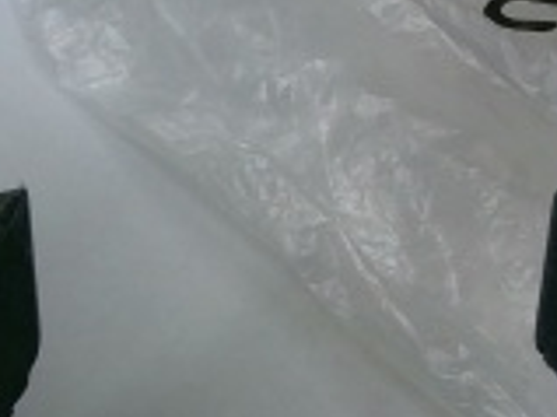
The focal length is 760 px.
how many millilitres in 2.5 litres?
2.5 litres is 2500 millilitres.
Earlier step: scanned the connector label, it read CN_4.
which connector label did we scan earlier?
CN_4
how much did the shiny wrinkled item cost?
Can't tell from the photo
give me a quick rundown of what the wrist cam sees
A wrinkled, see-through plastic bag or sheet runs diagonally across a plain whitish-grey surface. Dark gripper fingers show at the left and right edges, and part of a black curved mark is visible at the top right. The image is a bit blurry.
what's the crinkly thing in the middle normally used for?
Packaging or holding items
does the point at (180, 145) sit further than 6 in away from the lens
yes
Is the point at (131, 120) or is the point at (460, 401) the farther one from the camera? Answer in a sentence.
Of the point at (131, 120) and the point at (460, 401), the more remote from the camera is the point at (131, 120).
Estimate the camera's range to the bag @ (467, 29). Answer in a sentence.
The distance from the camera to the bag @ (467, 29) is 10.6 in.
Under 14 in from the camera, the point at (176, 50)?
yes
